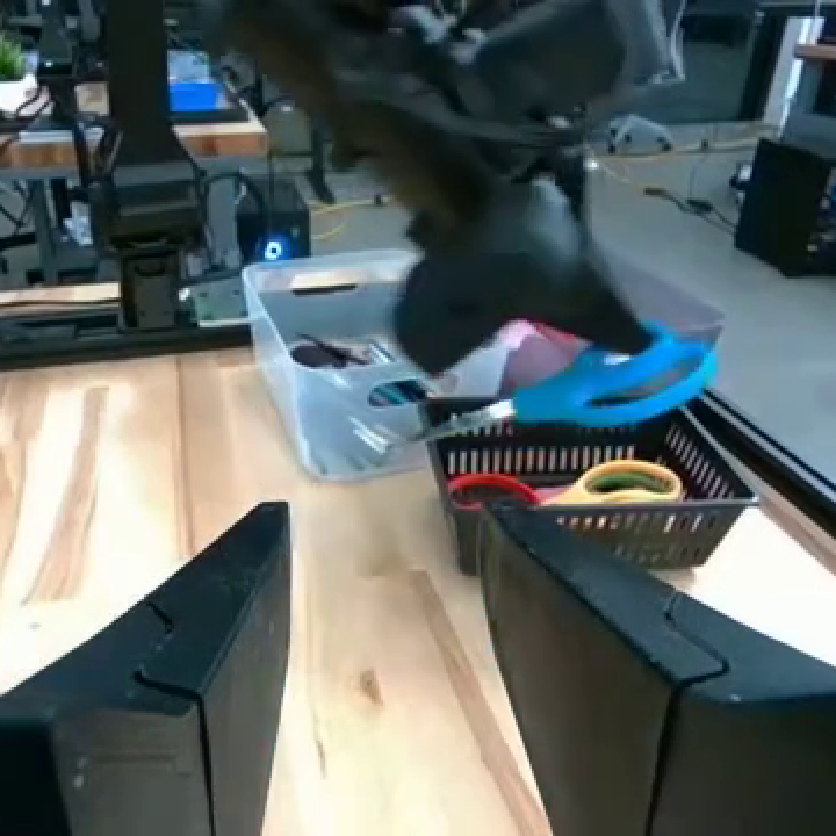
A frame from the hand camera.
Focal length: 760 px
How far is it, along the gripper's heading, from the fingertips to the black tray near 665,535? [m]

0.242

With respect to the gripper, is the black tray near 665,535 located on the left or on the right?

right

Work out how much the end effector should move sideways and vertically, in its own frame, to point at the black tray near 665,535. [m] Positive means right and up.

[0.159, -0.138]

